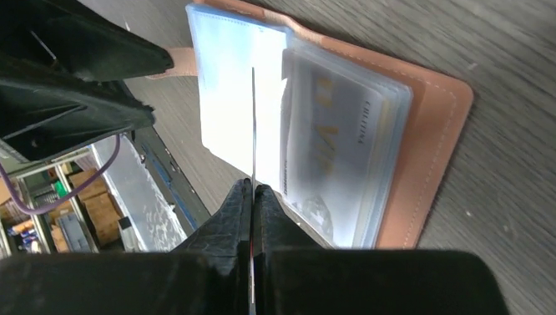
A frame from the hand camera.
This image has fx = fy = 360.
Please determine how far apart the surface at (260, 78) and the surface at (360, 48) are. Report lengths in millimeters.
Somewhere around 56 mm.

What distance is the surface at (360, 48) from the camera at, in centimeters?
13.2 cm, roughly.

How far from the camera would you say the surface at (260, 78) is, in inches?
6.8 in.

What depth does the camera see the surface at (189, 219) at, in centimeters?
Somewhere near 41.5 cm.

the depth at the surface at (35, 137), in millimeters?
The depth is 198 mm.

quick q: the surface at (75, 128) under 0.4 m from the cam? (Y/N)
Y

